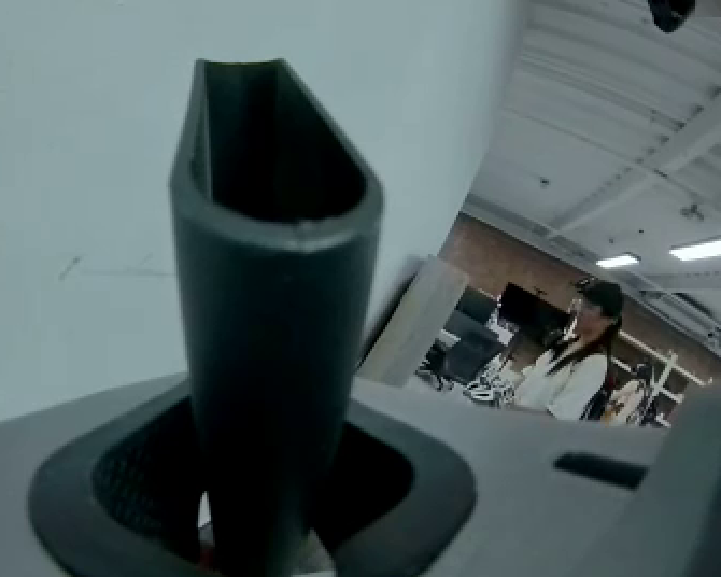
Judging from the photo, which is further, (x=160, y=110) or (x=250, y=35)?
(x=250, y=35)

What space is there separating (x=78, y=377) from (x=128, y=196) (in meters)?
0.133

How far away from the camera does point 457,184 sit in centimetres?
133.1

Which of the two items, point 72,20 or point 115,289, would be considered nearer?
point 72,20

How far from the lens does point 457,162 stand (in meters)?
1.093

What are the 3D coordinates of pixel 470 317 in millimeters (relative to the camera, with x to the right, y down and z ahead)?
(1231, 338, 3850)

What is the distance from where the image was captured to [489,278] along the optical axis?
289.68 inches

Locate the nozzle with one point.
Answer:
(270, 298)

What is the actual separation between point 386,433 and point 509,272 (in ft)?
25.848

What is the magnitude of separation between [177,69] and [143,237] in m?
0.098

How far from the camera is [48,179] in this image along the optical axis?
0.294 feet

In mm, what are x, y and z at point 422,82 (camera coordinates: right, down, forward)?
(110, -296, 439)

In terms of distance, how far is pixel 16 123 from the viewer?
65 millimetres

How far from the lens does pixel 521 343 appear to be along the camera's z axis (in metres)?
6.751

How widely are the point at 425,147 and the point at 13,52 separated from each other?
25.30 inches

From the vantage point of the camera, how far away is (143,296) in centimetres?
18.0

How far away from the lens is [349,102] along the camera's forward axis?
0.282m

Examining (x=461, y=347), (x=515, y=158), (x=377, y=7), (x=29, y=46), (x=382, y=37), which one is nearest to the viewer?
(x=29, y=46)
